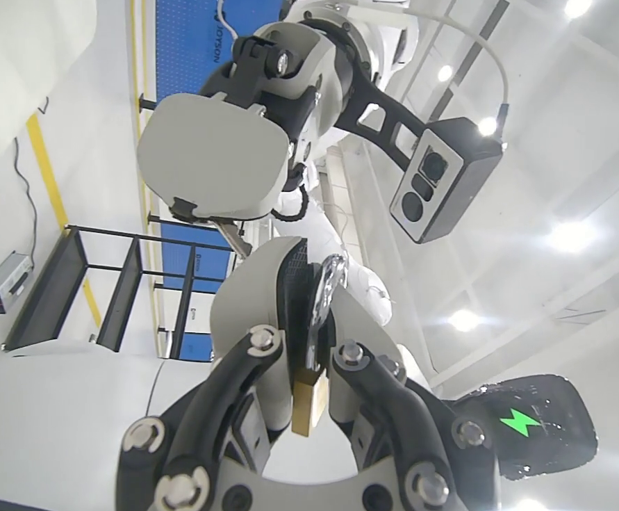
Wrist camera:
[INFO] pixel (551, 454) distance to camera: 49 centimetres
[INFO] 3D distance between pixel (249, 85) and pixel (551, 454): 66 centimetres
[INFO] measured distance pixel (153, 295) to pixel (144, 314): 52 centimetres
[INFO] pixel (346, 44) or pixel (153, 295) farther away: pixel (153, 295)
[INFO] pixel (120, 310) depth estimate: 191 centimetres
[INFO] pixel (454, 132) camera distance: 17 centimetres
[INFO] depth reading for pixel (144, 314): 512 centimetres
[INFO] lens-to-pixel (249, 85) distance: 15 centimetres
